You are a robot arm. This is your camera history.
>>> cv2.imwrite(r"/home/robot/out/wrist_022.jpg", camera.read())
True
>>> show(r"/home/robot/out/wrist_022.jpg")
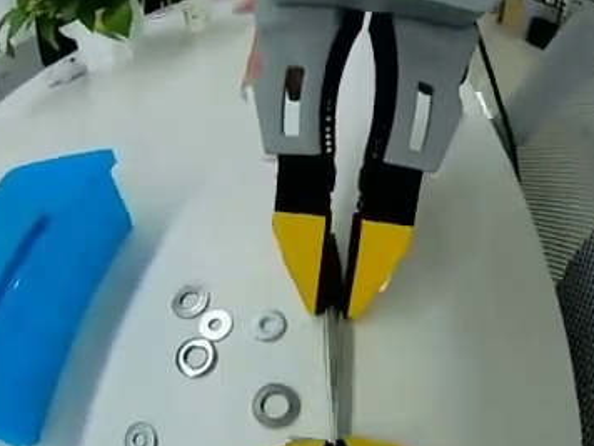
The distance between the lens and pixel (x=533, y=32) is 351.7 cm.
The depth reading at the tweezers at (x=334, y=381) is 13.1 cm.
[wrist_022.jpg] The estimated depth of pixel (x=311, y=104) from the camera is 12.6 cm.
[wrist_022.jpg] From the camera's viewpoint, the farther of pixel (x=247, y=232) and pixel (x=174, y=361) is pixel (x=247, y=232).
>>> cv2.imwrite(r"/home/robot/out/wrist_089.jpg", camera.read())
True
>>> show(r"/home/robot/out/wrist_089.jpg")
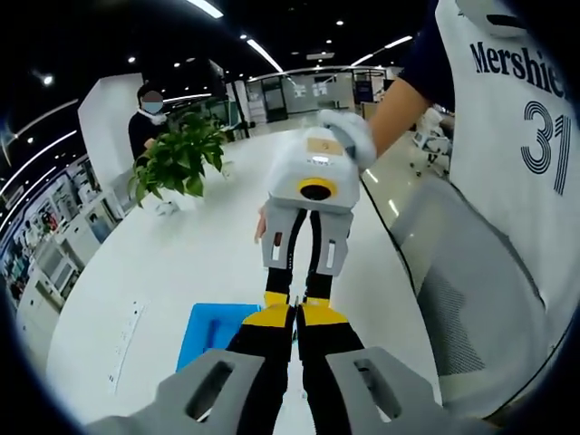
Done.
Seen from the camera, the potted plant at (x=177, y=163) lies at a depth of 49.3 cm.
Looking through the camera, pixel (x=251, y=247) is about 44.4 cm away.
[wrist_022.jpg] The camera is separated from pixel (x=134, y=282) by 18.2 cm.
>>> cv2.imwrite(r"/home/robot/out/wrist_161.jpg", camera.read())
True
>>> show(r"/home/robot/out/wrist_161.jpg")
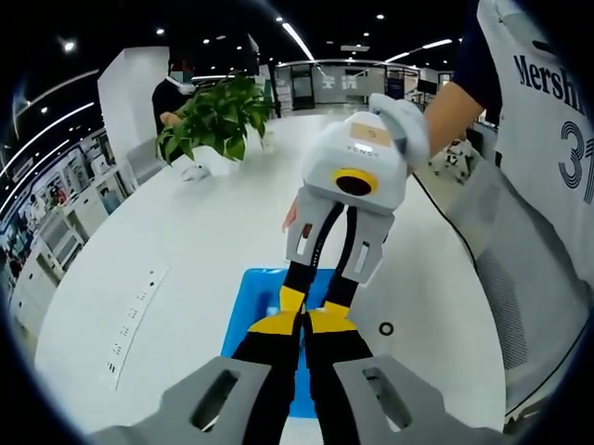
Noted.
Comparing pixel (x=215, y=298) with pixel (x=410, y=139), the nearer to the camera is pixel (x=410, y=139).
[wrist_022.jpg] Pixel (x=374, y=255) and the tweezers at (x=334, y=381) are 5.4 cm apart.
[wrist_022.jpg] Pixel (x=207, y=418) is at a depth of 12.5 cm.
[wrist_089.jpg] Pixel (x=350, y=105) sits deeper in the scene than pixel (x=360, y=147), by 517.6 cm.
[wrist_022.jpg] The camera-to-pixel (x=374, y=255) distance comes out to 13.5 cm.
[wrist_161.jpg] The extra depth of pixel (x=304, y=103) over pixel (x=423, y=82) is 251.7 cm.
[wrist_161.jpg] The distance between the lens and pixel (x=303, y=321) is 11.3 cm.
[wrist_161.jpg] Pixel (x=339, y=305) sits 14.5 cm from the camera.
